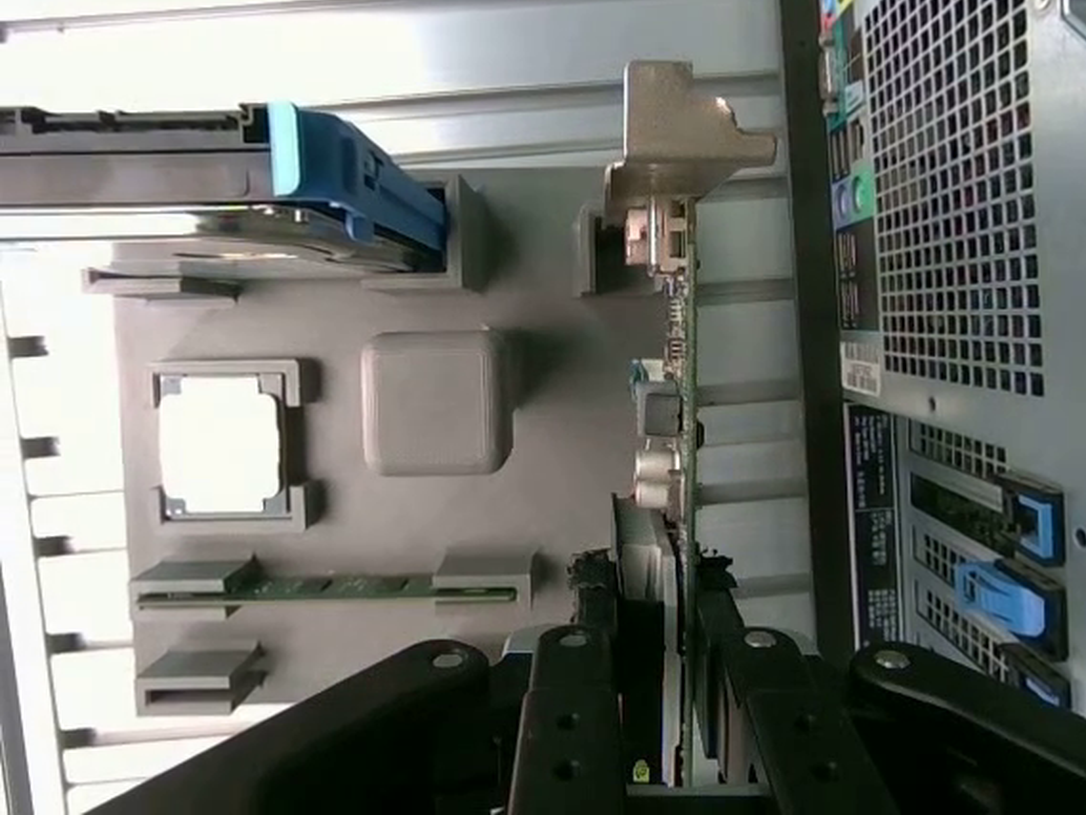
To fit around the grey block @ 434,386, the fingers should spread 3 cm.
